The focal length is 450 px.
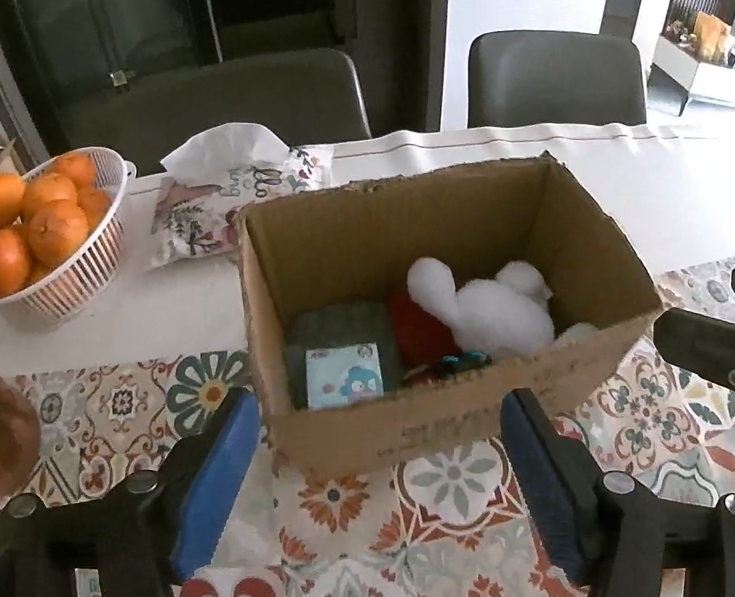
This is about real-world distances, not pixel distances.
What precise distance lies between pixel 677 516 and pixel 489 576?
10.30 inches

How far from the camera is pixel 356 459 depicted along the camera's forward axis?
28.2 centimetres

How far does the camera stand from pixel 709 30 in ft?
5.333

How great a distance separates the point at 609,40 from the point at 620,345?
2.172ft

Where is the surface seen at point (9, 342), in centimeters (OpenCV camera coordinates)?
(-43.0, 5.7, 40.4)

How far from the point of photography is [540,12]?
1.182m

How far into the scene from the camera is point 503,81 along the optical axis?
1.961 ft

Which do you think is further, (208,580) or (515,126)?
(515,126)

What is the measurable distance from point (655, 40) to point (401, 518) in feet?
9.981

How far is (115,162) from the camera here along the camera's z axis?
0.475 metres

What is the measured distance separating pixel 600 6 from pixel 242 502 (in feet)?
5.660

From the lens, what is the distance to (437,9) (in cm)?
115.4

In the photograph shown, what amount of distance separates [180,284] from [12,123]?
4.619ft

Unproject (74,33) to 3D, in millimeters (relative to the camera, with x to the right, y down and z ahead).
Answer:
(-994, -871, 1048)

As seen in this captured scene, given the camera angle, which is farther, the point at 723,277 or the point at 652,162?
the point at 652,162

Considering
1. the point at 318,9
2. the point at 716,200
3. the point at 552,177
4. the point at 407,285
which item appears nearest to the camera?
the point at 552,177

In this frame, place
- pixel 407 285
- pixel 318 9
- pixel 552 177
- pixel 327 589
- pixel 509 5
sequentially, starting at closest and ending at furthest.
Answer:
pixel 327 589
pixel 552 177
pixel 407 285
pixel 509 5
pixel 318 9

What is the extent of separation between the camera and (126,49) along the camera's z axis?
3.787ft

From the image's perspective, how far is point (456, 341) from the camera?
0.322 meters

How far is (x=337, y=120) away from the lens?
1.858 ft

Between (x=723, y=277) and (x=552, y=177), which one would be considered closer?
(x=552, y=177)

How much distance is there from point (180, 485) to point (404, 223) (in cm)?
26.8

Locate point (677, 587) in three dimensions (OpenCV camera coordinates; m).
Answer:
(0.249, 0.241, 0.238)
